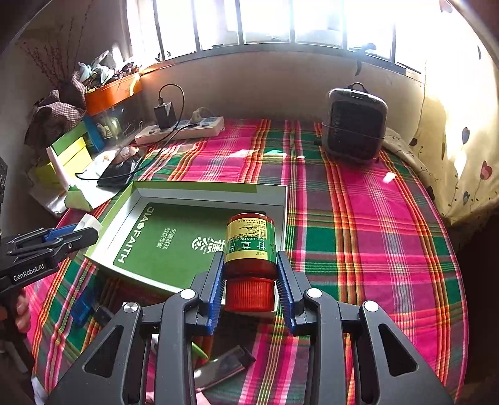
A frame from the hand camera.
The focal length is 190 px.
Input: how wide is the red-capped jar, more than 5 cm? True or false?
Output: false
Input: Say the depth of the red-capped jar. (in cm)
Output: 9.4 cm
